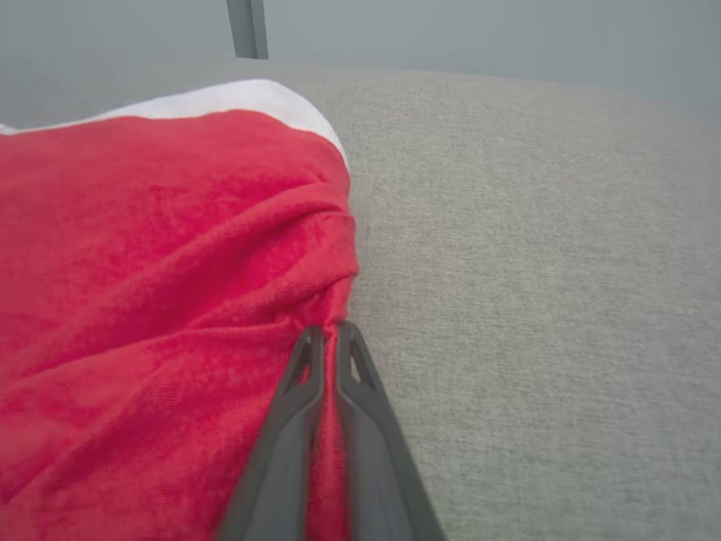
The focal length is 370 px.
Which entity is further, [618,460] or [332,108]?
[332,108]

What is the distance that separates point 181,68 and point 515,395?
1.014ft

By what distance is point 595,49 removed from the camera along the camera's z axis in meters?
0.561

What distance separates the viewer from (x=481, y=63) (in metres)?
0.583

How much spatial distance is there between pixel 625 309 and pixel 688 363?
28 millimetres

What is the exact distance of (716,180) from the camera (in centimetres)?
24.1

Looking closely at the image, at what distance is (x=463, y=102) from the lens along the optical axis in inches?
10.81

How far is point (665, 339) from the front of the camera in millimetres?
153

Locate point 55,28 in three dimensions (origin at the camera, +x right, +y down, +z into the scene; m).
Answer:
(-0.495, -0.397, 0.567)

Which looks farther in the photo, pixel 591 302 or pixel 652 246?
pixel 652 246

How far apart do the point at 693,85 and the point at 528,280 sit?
0.648m

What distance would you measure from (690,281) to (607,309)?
5.1 cm

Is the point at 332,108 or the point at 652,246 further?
the point at 332,108

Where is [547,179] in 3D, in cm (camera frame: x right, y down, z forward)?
(10.1, -4.9, 21.6)

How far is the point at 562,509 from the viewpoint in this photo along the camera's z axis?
108mm

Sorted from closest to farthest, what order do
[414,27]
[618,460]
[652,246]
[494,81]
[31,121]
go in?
[618,460], [652,246], [31,121], [494,81], [414,27]

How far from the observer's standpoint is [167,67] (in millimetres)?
280

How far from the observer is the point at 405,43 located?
567mm

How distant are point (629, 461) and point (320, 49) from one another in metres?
0.621

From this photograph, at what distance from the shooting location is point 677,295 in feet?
0.556

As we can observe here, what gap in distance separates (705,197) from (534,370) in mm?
176

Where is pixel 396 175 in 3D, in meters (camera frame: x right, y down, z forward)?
(0.018, -0.050, 0.203)

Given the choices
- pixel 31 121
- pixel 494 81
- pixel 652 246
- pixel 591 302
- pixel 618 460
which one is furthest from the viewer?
pixel 494 81
